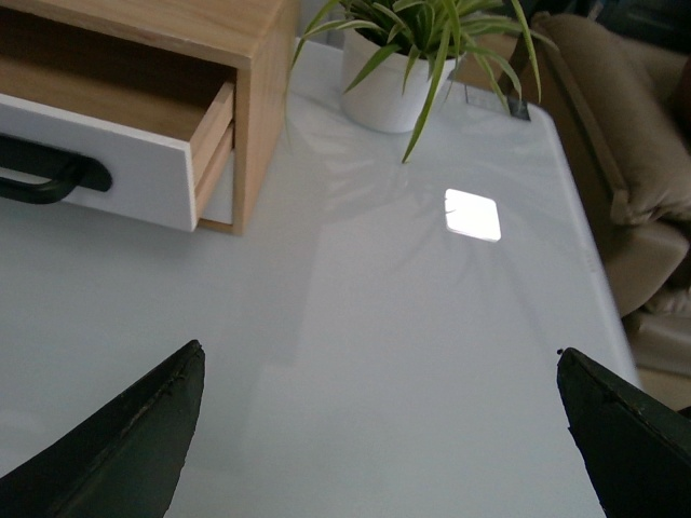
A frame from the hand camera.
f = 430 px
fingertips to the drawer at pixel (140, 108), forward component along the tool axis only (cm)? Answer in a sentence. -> The approach depth from the fingertips to the drawer at pixel (140, 108) is about 32.0 centimetres.
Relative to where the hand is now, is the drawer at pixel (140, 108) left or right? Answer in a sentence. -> The side of the gripper that the drawer at pixel (140, 108) is on is the left.
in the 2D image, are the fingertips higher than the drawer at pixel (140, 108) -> No.
